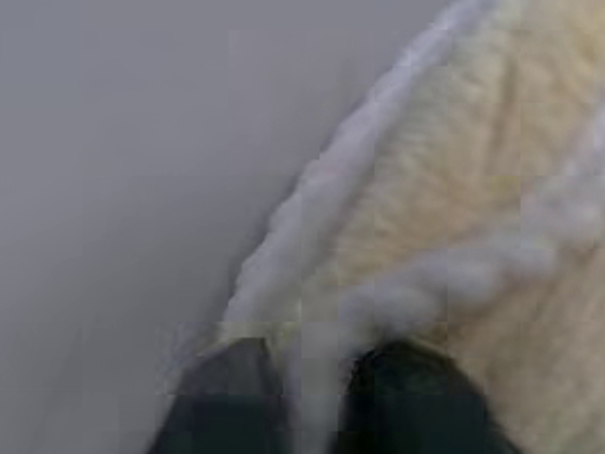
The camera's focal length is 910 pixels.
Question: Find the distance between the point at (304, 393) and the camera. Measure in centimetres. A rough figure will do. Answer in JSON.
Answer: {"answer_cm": 8}

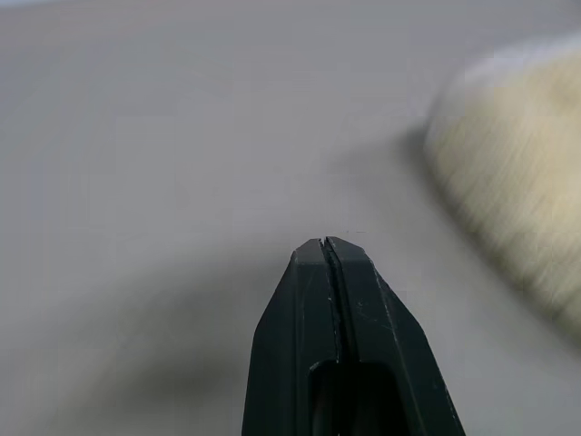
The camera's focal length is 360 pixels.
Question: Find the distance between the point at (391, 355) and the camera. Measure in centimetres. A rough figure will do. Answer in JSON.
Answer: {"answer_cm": 6}

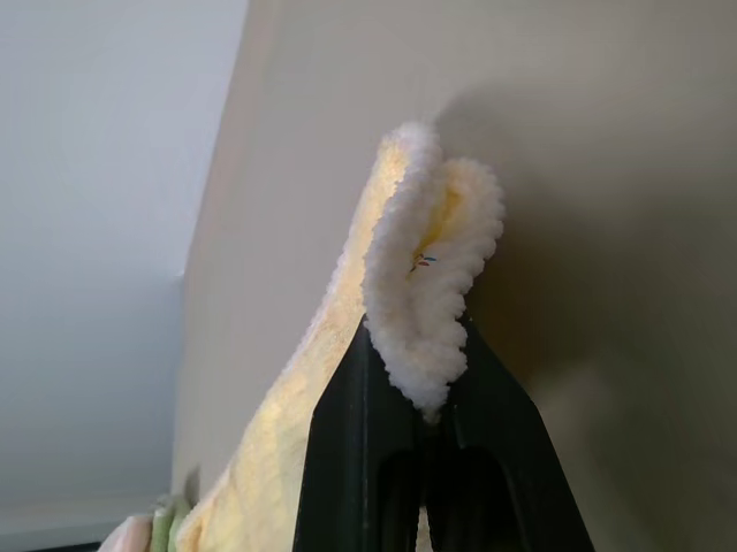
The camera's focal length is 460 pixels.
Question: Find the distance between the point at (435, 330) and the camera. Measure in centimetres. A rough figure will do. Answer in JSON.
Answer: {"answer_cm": 7}

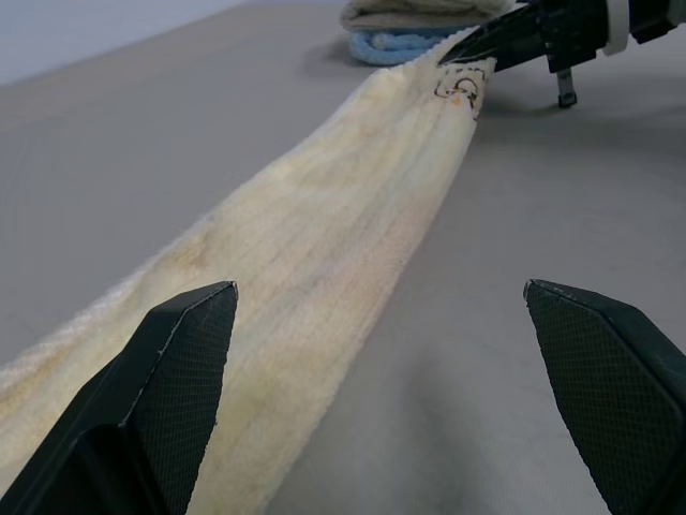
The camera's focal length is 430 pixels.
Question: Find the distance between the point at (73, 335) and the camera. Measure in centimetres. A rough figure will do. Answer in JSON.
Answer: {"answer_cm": 18}

